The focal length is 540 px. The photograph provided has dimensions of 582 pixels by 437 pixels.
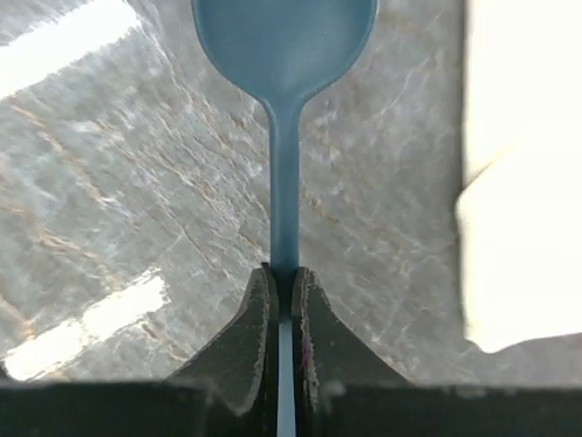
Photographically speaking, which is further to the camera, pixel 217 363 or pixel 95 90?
pixel 95 90

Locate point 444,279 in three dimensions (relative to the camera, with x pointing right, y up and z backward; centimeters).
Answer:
(7.6, -3.0, -26.5)

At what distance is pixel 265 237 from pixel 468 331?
105mm

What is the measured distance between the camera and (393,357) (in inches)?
10.57

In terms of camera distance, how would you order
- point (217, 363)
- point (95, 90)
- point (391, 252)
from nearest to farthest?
point (217, 363) < point (95, 90) < point (391, 252)

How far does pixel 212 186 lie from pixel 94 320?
0.264 feet

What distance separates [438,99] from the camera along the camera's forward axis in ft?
0.81

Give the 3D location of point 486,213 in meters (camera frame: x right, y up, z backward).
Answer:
(0.087, 0.002, -0.236)

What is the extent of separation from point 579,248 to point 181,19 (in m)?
0.20

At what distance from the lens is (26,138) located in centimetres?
22.2

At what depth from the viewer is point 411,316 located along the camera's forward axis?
0.27 meters

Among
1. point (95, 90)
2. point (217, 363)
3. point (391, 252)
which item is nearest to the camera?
point (217, 363)

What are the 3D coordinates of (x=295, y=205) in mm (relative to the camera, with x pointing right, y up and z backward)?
(1, 3, -138)

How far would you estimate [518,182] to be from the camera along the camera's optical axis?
230 millimetres

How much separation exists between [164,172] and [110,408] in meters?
0.21

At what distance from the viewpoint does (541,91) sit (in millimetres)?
226

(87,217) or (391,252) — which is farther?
(391,252)

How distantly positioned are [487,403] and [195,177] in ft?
0.69

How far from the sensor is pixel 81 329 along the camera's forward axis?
0.24m

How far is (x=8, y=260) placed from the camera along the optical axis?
231 millimetres

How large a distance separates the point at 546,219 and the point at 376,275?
8.0 centimetres

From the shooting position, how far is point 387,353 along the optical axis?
0.27m

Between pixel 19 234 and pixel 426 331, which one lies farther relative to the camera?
pixel 426 331
